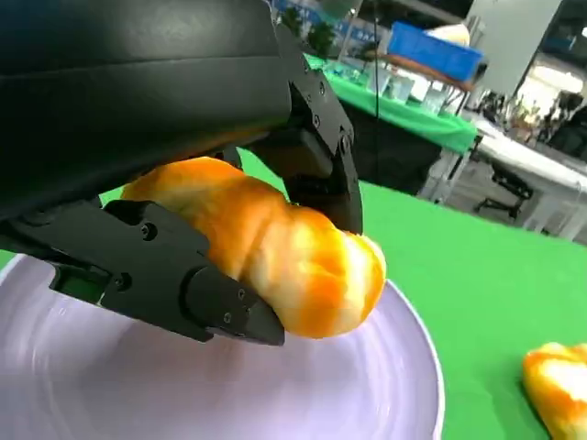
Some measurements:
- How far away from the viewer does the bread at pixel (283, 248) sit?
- The camera is 0.118 metres from the bread at pixel (283, 248).
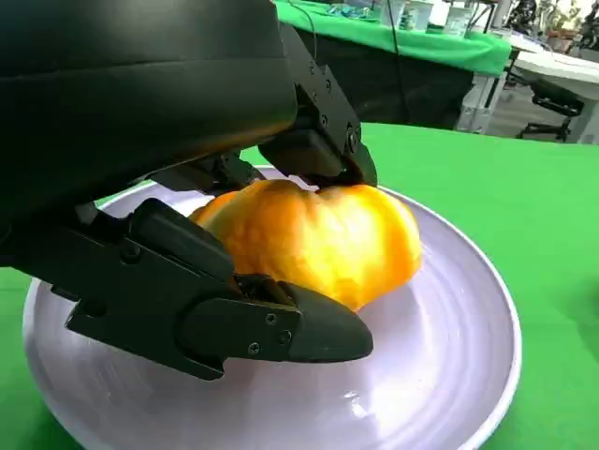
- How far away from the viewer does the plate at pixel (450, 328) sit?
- The camera is 0.167 metres from the plate at pixel (450, 328).
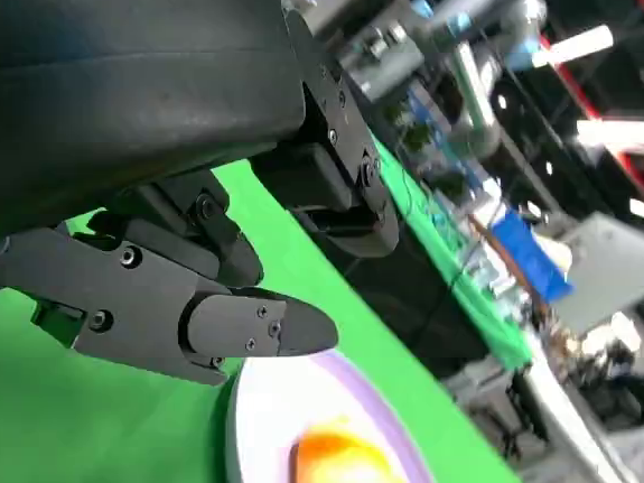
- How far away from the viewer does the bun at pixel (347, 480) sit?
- The camera is 0.212 metres from the bun at pixel (347, 480).
